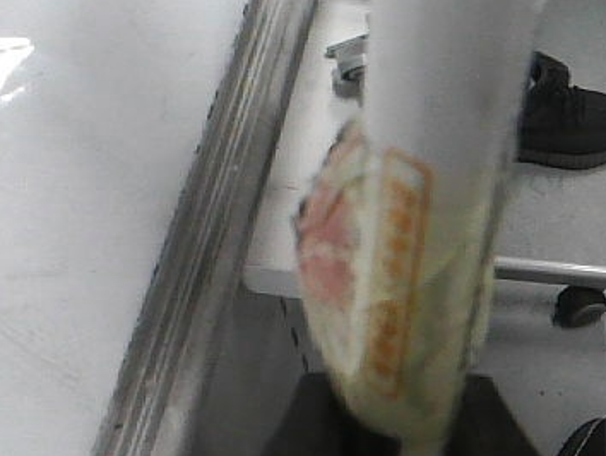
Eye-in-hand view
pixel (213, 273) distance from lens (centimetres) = 21
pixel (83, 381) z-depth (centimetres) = 19
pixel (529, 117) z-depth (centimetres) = 126
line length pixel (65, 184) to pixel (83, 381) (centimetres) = 4
